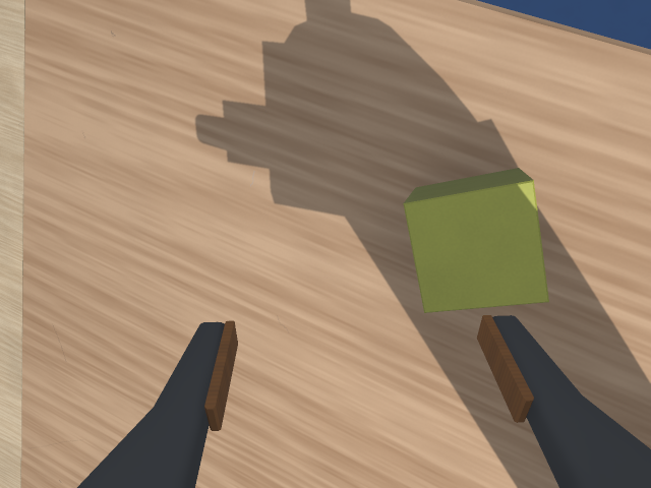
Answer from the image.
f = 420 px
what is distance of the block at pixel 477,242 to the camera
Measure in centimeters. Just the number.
13.0
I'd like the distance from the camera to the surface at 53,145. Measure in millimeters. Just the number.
219
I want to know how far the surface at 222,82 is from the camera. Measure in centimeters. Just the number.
18.2
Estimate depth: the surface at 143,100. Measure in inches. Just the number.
7.7
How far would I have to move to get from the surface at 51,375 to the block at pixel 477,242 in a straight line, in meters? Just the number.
0.275
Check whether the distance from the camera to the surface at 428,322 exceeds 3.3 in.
Yes.
